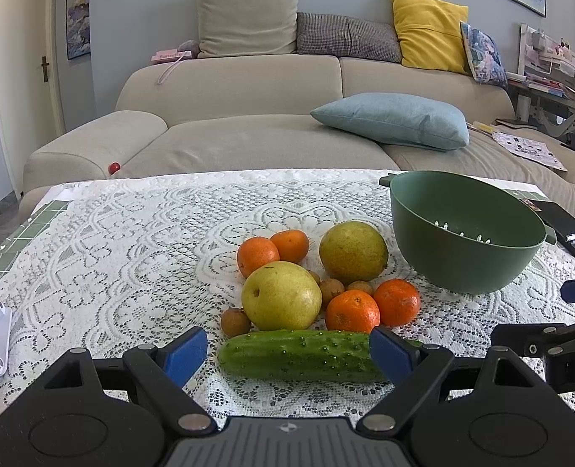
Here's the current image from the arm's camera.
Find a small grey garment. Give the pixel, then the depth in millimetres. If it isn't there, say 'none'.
none

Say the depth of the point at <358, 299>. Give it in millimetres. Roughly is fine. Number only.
244

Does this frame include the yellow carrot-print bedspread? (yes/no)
No

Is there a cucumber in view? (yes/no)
Yes

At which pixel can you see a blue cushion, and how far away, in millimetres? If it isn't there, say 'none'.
<396, 119>, 780 millimetres

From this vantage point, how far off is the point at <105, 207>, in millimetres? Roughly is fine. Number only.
492

